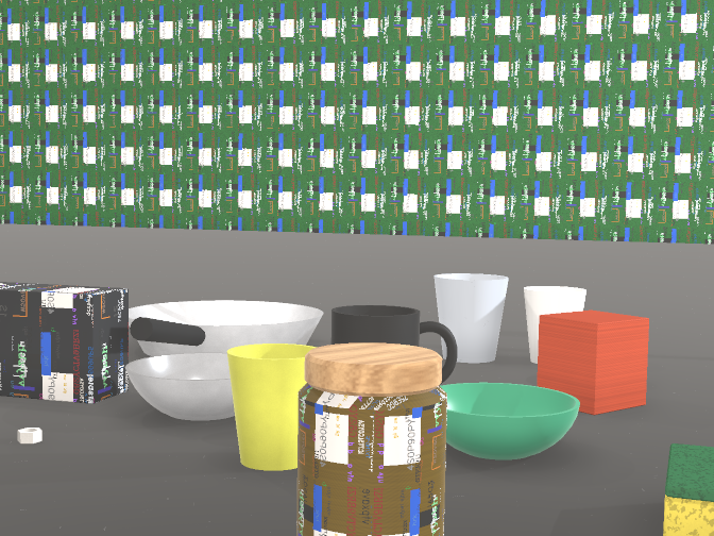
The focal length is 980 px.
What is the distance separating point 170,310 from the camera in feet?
4.168

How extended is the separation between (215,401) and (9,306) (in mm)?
237

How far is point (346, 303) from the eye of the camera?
5.494ft

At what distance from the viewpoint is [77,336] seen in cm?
88.8

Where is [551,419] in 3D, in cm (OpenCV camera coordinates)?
(13.9, 10.8, 69.6)

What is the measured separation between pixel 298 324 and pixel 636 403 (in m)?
0.395

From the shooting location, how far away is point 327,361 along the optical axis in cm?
46.2

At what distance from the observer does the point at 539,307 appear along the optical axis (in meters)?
1.110

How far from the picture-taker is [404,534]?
1.503 feet

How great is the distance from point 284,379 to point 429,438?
230 millimetres

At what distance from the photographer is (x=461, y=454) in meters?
0.737

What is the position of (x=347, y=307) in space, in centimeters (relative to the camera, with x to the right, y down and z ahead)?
(-0.8, 3.7, 91.8)

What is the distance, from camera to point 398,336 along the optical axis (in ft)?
2.815

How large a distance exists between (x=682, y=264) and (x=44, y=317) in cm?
218.0

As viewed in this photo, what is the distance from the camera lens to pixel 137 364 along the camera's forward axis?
0.873m

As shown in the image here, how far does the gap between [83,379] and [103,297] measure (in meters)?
0.075

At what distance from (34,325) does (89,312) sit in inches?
2.32

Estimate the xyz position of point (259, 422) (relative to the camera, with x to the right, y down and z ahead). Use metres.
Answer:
(-0.067, 0.107, 0.683)
